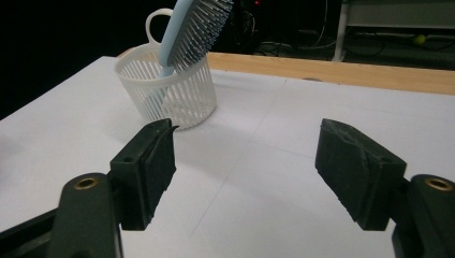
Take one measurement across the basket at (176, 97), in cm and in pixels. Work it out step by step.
Actual size ≈ 15.4 cm
Edges: (116, 62), (215, 106)
Size in the image = √((215 - 116)² + (106 - 62)²) = 108 px
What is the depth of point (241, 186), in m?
0.254
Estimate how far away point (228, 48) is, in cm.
172.8
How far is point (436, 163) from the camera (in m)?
0.232
